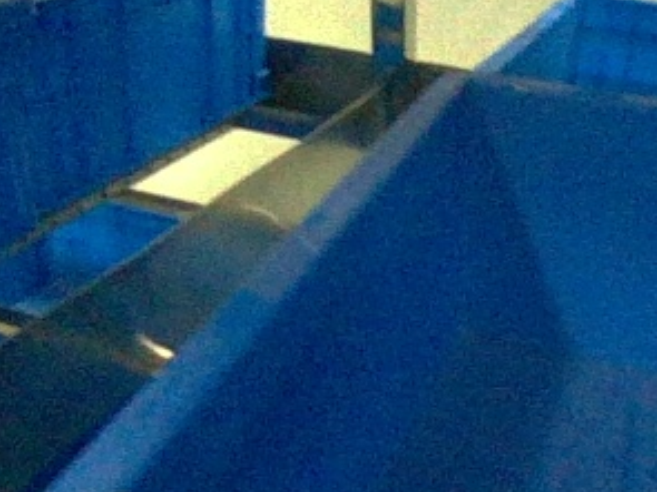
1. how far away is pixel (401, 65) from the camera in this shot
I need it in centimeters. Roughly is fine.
97 centimeters
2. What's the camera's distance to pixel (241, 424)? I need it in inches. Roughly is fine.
10 inches
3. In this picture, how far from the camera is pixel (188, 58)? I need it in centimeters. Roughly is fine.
90 centimeters
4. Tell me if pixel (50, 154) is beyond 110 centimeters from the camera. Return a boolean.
false
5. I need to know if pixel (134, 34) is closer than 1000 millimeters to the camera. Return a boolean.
true
